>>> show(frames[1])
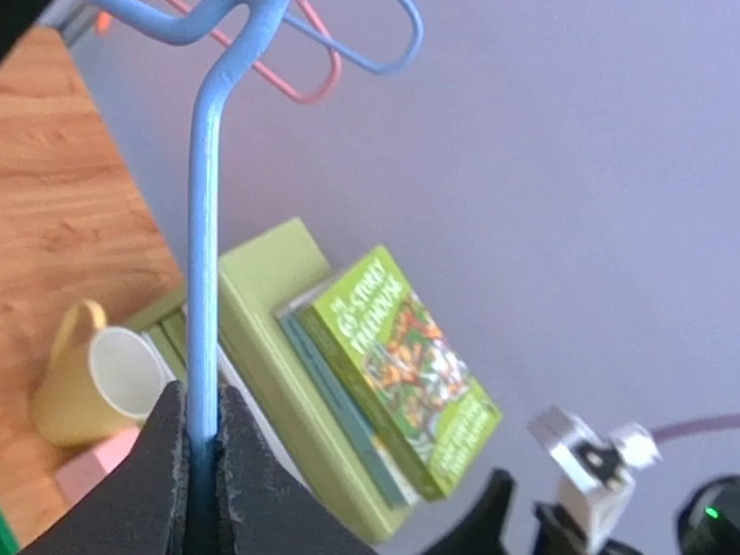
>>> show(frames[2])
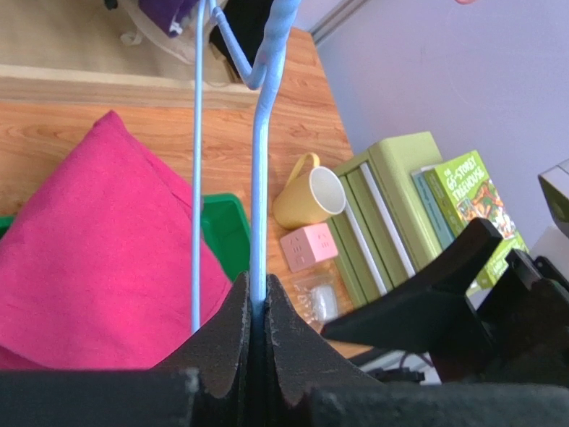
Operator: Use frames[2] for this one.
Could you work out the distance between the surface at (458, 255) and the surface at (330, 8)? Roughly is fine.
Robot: 924 millimetres.
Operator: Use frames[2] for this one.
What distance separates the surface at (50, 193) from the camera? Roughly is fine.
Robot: 434 millimetres.
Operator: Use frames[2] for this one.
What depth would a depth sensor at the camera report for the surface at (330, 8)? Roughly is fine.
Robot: 1072 millimetres.
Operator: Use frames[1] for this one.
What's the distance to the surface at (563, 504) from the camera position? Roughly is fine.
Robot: 530 millimetres.
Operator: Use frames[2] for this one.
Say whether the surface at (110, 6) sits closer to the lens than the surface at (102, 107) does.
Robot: Yes.
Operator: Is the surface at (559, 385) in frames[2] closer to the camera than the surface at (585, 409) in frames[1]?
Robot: Yes.
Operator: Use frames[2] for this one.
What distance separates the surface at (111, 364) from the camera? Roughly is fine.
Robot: 456 millimetres.
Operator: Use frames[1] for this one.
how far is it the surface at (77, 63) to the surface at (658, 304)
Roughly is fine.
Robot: 716 millimetres.
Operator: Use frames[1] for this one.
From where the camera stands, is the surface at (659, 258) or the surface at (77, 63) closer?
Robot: The surface at (659, 258).
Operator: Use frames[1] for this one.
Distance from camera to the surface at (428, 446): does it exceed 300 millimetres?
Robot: Yes.
